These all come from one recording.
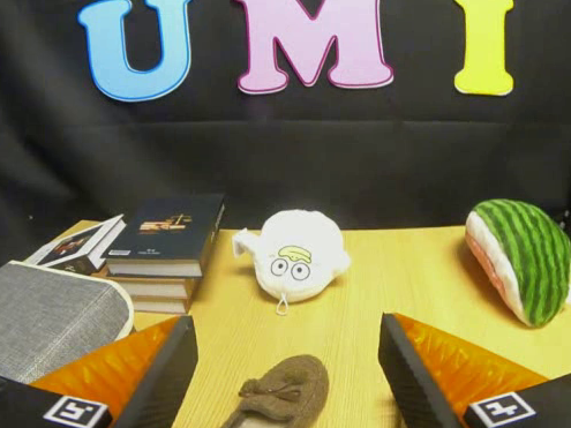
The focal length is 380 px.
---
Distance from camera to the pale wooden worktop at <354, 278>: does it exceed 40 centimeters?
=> Yes
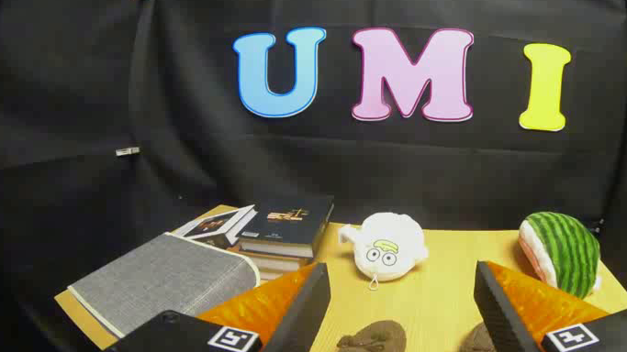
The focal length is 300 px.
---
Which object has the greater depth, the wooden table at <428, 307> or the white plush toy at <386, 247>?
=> The white plush toy
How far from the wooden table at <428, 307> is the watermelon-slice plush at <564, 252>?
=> 28.5 centimeters
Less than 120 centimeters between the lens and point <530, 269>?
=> Yes
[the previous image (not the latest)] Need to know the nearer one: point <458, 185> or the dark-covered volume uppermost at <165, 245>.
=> The dark-covered volume uppermost at <165, 245>
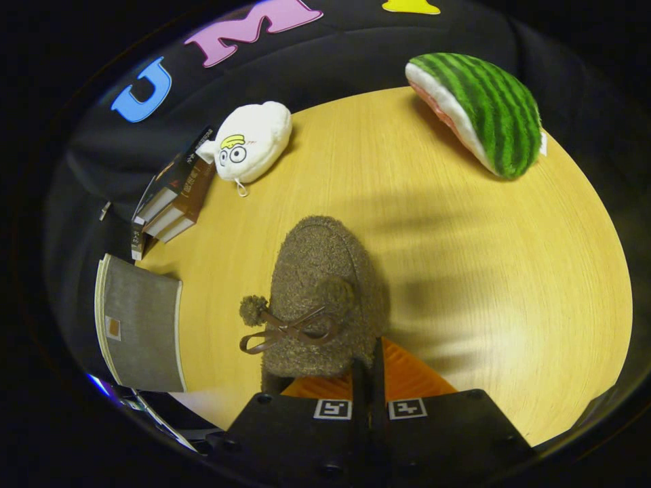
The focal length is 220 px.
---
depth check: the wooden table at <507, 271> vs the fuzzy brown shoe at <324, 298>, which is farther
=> The wooden table
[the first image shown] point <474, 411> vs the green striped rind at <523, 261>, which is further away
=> The green striped rind at <523, 261>
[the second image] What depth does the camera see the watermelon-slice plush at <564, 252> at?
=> 38.6 centimeters
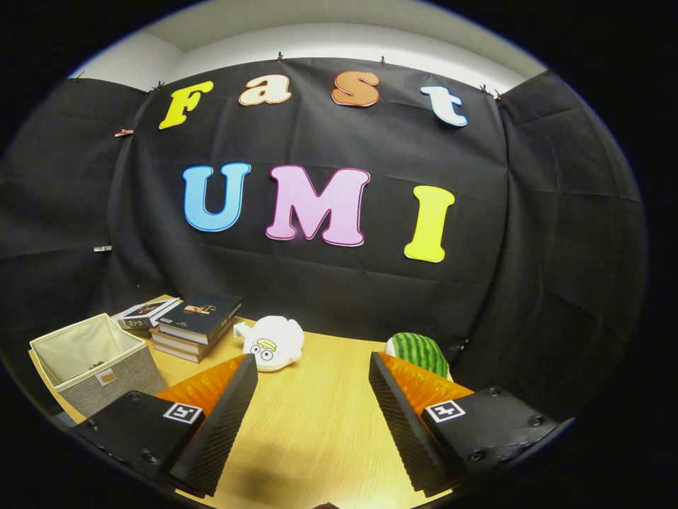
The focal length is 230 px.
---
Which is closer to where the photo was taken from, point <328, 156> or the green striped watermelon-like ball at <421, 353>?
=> The green striped watermelon-like ball at <421, 353>
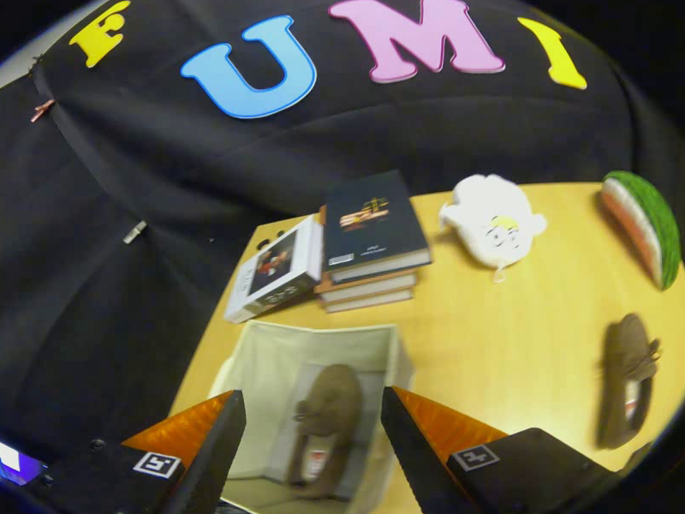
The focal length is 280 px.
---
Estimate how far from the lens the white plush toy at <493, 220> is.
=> 42.6 centimeters
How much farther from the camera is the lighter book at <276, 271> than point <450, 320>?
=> 8.9 centimeters
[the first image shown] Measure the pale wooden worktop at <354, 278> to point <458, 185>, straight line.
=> 46.5 centimeters
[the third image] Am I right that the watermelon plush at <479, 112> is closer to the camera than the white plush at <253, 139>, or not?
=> Yes
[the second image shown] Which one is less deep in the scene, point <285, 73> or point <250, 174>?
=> Point <285, 73>
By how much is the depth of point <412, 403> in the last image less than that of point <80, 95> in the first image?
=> 75.0 centimeters
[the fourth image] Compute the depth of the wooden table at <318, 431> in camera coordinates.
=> 33.2 centimeters
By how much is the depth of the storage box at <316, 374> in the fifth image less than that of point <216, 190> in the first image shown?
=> 57.2 centimeters
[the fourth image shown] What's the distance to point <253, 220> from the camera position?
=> 84.0 centimeters
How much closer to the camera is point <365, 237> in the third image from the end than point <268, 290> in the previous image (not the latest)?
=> 66.7 centimeters
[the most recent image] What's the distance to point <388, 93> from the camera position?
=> 57.6 centimeters
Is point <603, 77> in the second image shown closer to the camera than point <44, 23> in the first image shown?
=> Yes
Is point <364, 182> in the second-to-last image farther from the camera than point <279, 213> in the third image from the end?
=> Yes
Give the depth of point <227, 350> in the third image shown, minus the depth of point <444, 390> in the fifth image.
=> -9.1 centimeters
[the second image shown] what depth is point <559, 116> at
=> 69.9 centimeters
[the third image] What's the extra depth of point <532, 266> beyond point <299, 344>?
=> 2.5 centimeters
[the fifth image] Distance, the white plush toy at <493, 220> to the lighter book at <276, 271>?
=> 40.6 centimeters
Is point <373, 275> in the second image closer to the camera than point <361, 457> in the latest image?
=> No
